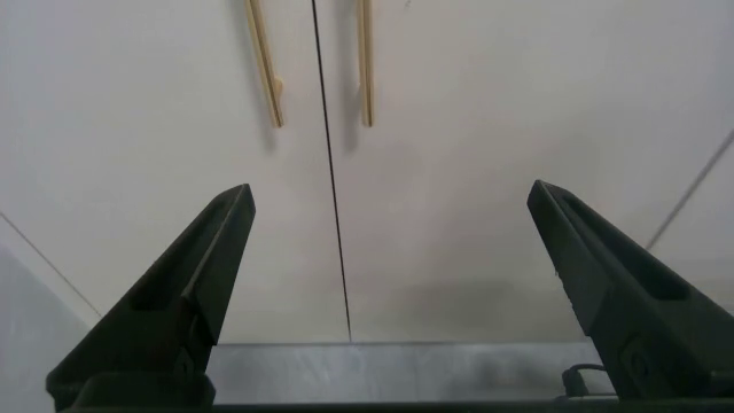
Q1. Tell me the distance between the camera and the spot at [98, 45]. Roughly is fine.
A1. 28 cm.

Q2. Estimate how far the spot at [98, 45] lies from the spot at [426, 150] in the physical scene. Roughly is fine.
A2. 28 cm.

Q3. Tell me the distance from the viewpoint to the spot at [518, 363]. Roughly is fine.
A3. 74 cm.

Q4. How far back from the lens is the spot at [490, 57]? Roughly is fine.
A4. 29 cm.

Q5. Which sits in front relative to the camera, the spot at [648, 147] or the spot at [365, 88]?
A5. The spot at [365, 88].

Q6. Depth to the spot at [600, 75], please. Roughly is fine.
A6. 31 cm.

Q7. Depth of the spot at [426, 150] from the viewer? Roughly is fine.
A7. 36 cm.

